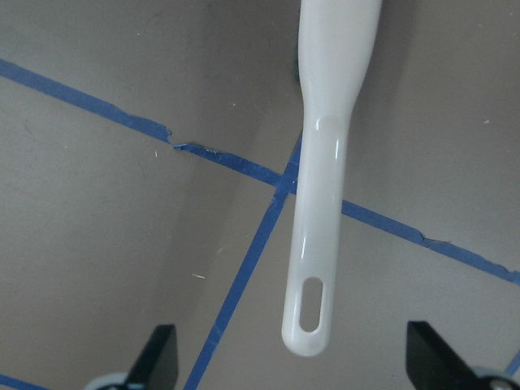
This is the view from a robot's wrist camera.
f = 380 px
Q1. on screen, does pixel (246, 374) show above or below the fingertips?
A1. below

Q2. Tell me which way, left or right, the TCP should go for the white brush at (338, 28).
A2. right

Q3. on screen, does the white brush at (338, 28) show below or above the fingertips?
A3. above

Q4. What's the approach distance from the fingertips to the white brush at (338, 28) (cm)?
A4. 3.3

